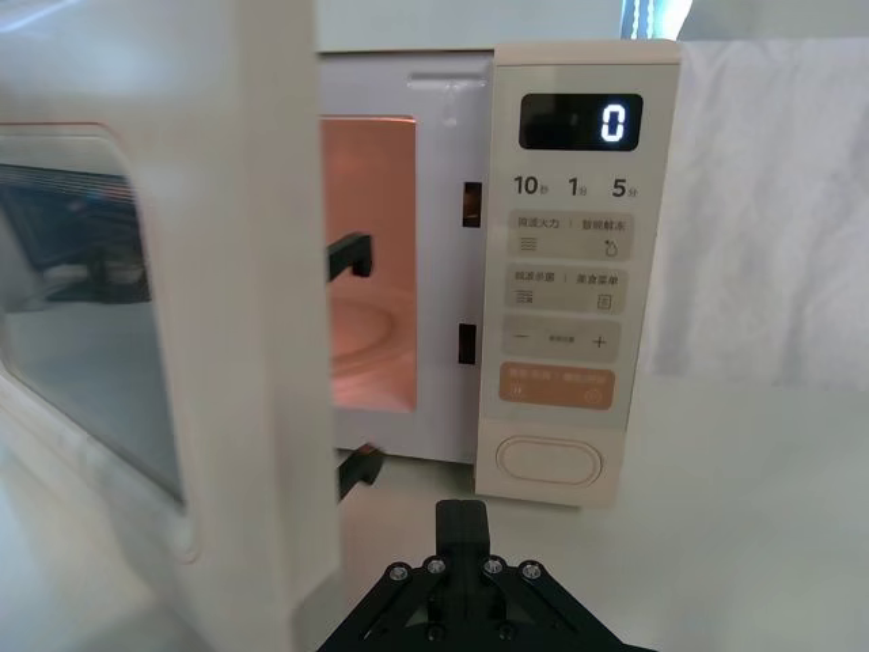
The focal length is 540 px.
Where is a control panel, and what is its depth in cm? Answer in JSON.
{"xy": [549, 461], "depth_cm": 29.5}
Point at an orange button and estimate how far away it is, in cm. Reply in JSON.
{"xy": [554, 387], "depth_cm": 27.9}
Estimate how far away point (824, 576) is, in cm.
27.5
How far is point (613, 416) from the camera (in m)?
0.279
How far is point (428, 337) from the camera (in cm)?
30.1
